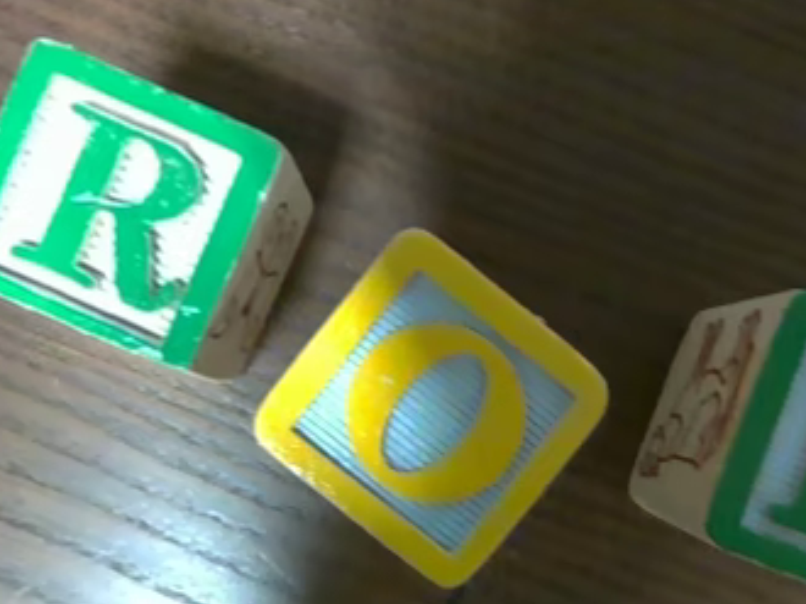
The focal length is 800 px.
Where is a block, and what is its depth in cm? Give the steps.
Pixel: (133, 213)
Endpoints: (83, 330), (183, 99)
Size in the image = √((183 − 83)² + (330 − 99)²) = 252 px
Real size ≈ 2.7 cm
Depth = focal length × real size / size in the image = 800 × 2.7 / 252 = 8.6 cm
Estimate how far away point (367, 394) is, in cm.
8.7
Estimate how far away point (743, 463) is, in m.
0.088
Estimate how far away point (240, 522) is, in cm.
11.7
